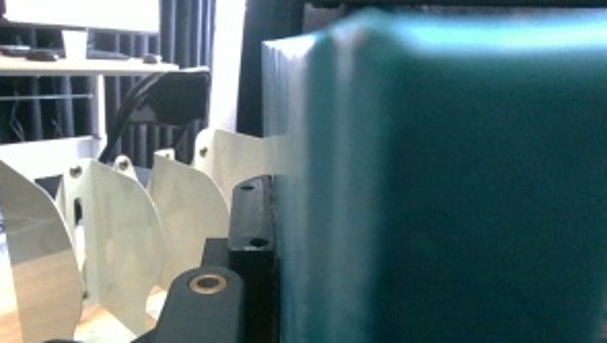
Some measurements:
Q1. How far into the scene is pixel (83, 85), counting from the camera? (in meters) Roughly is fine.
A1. Maybe 2.11 m.

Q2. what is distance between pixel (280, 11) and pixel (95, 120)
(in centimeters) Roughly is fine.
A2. It comes to 96 cm.

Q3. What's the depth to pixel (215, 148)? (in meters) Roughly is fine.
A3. Depth: 0.44 m.

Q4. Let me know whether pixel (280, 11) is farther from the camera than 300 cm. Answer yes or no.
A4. No

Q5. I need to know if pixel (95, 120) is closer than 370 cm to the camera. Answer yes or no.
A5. Yes

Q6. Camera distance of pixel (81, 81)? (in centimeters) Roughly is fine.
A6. It's 209 cm away.

